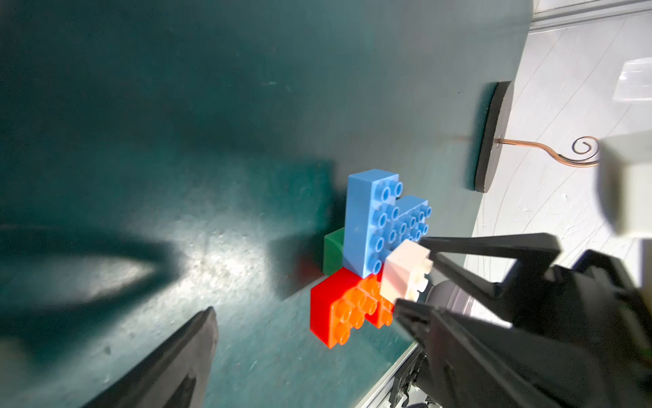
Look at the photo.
Question: How far do I need to slide sideways to line up with the blue brick @ (374,189)? Answer in centimeters.
Answer: right: 3.0

Question: Could you work out how far sideways the hand has to go to line up with the green building block? Answer in centimeters.
Answer: right: 0.7

Question: How far does the arm still need to advance before the fingertips are even with the blue brick @ (374,189)? Answer in centimeters. Just the number.
Answer: 5.8

Question: From the fingertips, how far forward (along the gripper axis) is the green building block? Answer in centimeters. Just the number.
Answer: 7.1

